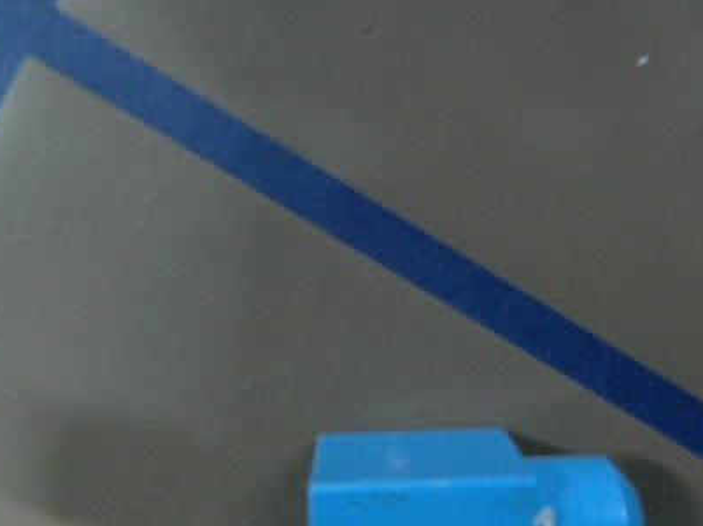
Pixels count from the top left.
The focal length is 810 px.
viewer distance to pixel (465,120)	6 inches.
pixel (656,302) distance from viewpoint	6 inches.
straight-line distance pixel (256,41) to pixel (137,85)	1 inch.
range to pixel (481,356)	6 inches.
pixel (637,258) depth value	6 inches.
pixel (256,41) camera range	6 inches.
